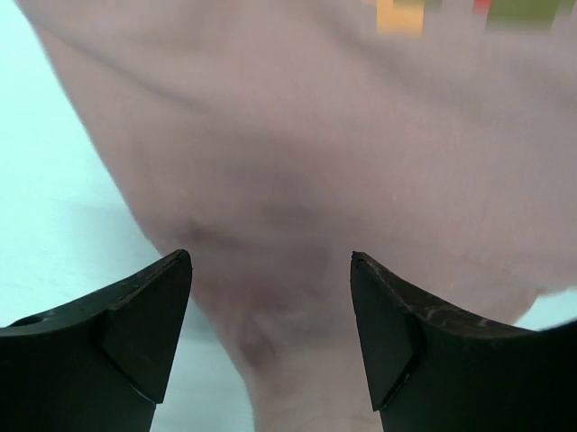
Question: Distance of pixel (219, 208) from the lens?
A) 29 cm B) 18 cm C) 45 cm
Answer: B) 18 cm

Question: Quick one: depth of pixel (141, 383)?
A) 33 cm B) 10 cm C) 18 cm D) 62 cm
Answer: B) 10 cm

Question: Tell me how far it is between pixel (30, 16) and pixel (219, 208).
A) 13 cm B) 7 cm
Answer: A) 13 cm

Question: At what distance from the camera does pixel (269, 225) appear?
A) 13 cm B) 18 cm
Answer: B) 18 cm

Question: Estimate the distance from the camera to pixel (563, 59).
A) 16 cm B) 8 cm
Answer: A) 16 cm

Question: Depth of pixel (563, 224) from the viewer?
A) 9 cm B) 2 cm C) 4 cm D) 18 cm
Answer: D) 18 cm

Question: Would you say pixel (291, 151) sits under 40 cm away from the camera?
A) No B) Yes
Answer: B) Yes

Question: Find the real distance, not the image one, between pixel (141, 383) and pixel (269, 225).
A) 5 cm B) 3 cm C) 10 cm
Answer: C) 10 cm

